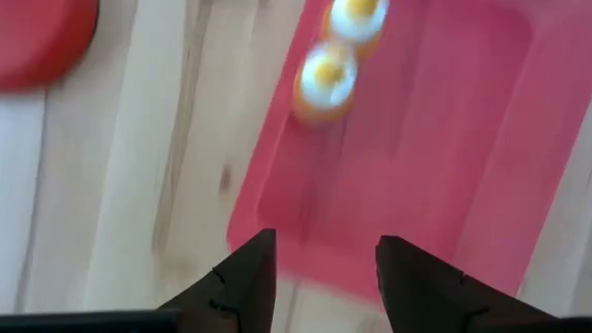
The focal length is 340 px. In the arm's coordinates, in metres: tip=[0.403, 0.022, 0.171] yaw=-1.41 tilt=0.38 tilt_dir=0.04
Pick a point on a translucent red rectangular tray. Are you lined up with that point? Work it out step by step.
Translucent red rectangular tray: at (434, 170)
Where the gripper would land: (304, 217)
Error right in the image ≈ 0.104 m
Error up in the image ≈ 0.038 m
Image right, in the arm's axes = (cos(yaw), sin(yaw)) = (cos(-1.41), sin(-1.41)) = (0.160, -0.987)
Image up, in the arm's axes = (-sin(yaw), cos(yaw)) = (0.987, 0.160)
Move = error right * image right + error up * image up = 0.104 * (0.160, -0.987) + 0.038 * (0.987, 0.160) = (0.054, -0.097) m
New position = tip + move = (0.403, 0.022) + (0.054, -0.097) = (0.457, -0.075) m
Distance to move = sqrt(0.054^2 + (-0.097)^2) = 0.111 m
Lined up (within 0.02 m)? 0.111 >= 0.02, so no
